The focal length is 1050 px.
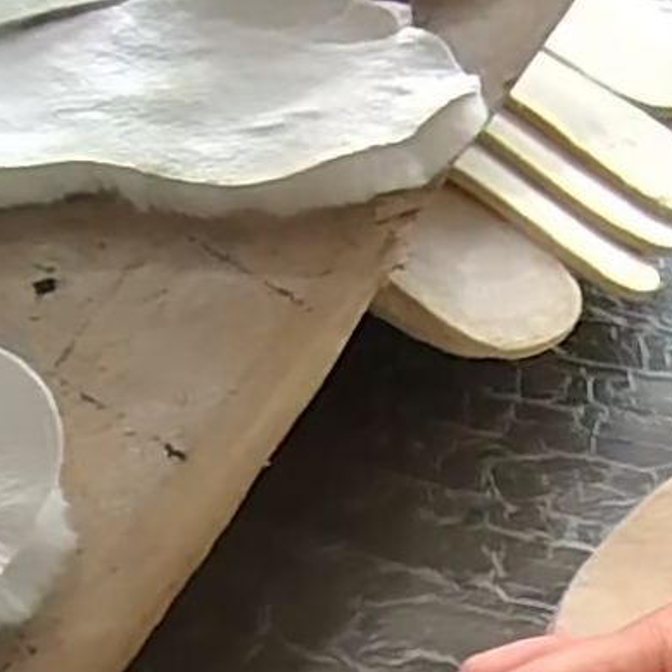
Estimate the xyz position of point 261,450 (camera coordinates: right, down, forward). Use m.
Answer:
(-0.022, 0.034, 0.307)

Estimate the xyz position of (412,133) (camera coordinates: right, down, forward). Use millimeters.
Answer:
(25, -66, 359)

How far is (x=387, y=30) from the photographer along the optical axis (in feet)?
1.317

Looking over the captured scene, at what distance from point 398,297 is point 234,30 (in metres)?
0.110

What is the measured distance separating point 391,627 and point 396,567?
2.6 centimetres

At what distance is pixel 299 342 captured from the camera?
330 millimetres

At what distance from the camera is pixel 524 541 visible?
376mm

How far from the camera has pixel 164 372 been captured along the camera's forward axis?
316 mm

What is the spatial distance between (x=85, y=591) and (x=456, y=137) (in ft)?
0.637

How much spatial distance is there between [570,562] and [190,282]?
166 mm

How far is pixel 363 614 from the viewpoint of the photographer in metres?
0.346

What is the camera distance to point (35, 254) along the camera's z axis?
33.6cm

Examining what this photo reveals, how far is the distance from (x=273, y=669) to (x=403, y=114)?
0.192 m

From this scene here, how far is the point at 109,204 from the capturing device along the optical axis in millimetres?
349

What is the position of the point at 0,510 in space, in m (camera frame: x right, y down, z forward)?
(-0.085, 0.044, 0.261)

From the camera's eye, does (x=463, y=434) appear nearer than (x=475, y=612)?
No

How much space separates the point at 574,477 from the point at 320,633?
0.121 metres

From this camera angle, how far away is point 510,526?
38.1cm

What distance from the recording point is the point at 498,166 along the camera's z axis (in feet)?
1.418
